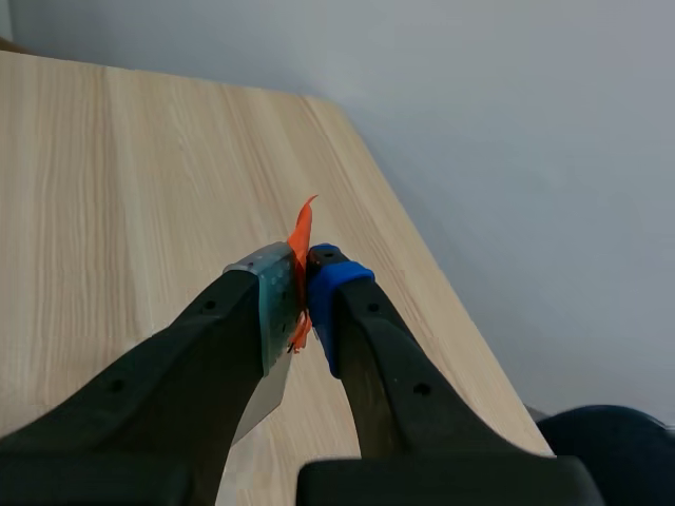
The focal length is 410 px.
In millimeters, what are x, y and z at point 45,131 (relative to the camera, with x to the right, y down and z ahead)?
(-351, -141, 479)

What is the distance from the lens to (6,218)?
0.394m

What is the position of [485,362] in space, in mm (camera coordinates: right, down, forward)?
(176, 139, 512)

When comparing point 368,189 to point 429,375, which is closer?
point 429,375

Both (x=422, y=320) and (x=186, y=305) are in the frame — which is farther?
(x=422, y=320)

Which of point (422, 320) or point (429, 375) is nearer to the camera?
point (429, 375)

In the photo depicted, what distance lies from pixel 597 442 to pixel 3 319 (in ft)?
1.990

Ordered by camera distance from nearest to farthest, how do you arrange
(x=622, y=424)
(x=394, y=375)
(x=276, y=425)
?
(x=394, y=375), (x=276, y=425), (x=622, y=424)

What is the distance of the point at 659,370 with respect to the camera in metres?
1.080

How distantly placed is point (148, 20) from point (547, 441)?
92.6 centimetres

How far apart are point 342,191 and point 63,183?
350 mm

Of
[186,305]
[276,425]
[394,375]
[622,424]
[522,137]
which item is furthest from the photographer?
[522,137]

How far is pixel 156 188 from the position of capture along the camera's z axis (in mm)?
488

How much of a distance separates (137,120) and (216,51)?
288 millimetres

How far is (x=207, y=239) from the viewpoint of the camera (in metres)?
0.468

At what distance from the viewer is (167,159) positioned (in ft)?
1.720

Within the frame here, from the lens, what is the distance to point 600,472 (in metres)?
0.456

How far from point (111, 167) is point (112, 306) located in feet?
0.628

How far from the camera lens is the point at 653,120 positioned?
2.252 feet

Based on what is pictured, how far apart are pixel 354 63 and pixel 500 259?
535mm

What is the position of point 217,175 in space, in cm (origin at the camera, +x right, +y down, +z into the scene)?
(-16.6, -9.9, 54.1)

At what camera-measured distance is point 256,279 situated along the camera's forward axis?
100mm

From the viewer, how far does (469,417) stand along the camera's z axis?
2.38 inches
